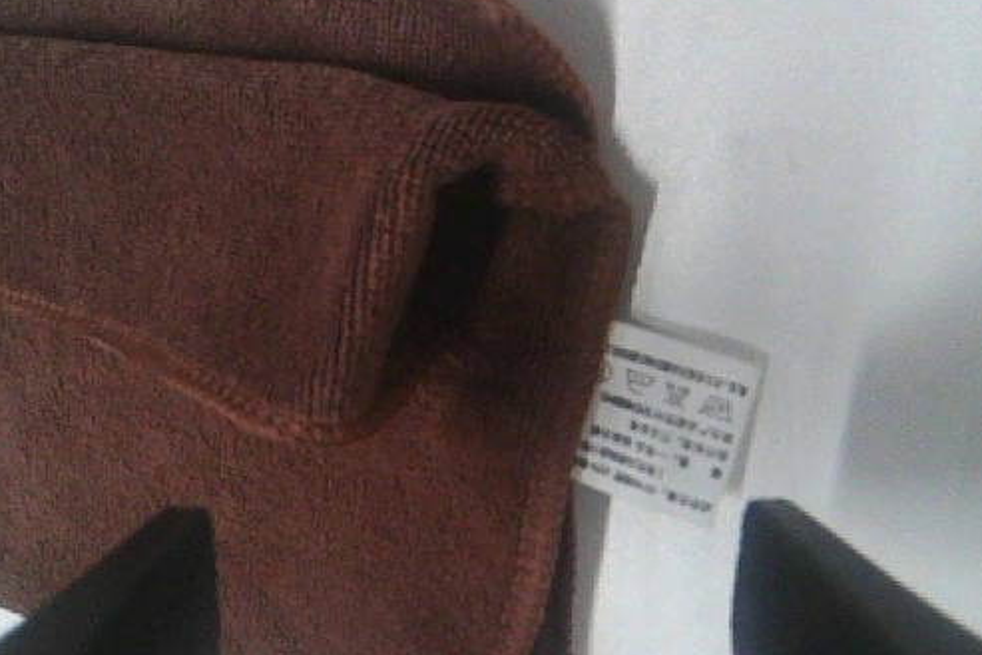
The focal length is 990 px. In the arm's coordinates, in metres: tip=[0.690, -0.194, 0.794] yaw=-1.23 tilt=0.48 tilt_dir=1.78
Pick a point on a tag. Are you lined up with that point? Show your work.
Tag: pixel (672, 411)
Spot straight below the gripper: (561, 476)
Gap right in the image ≈ 0.013 m
Gap up in the image ≈ 0.009 m
Image right, in the arm's axes = (cos(yaw), sin(yaw)) = (cos(-1.23), sin(-1.23)) = (0.334, -0.942)
Image up, in the arm's axes = (-sin(yaw), cos(yaw)) = (0.942, 0.334)
Move = gap right × image right + gap up × image up = 0.013 × (0.334, -0.942) + 0.009 × (0.942, 0.334) = (0.013, -0.009) m
Goal = tip + move = (0.690, -0.194) + (0.013, -0.009) = (0.703, -0.203) m
Distance to move = √(0.013² + (-0.009)²) = 0.016 m
Lined up (within 0.02 m)? 0.016 < 0.02, so yes
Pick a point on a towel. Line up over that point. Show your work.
Towel: pixel (281, 162)
Spot straight below the gripper: (561, 476)
Gap right in the image ≈ -0.045 m
Gap up in the image ≈ 0.044 m
Image right, in the arm's axes = (cos(yaw), sin(yaw)) = (cos(-1.23), sin(-1.23)) = (0.334, -0.942)
Image up, in the arm's axes = (-sin(yaw), cos(yaw)) = (0.942, 0.334)
Move = gap right × image right + gap up × image up = -0.045 × (0.334, -0.942) + 0.044 × (0.942, 0.334) = (0.026, 0.057) m
Goal = tip + move = (0.690, -0.194) + (0.026, 0.057) = (0.716, -0.137) m
Distance to move = √(0.026² + 0.057²) = 0.063 m
Lined up before moving (within 0.02 m)? 0.063 ≥ 0.02, so no
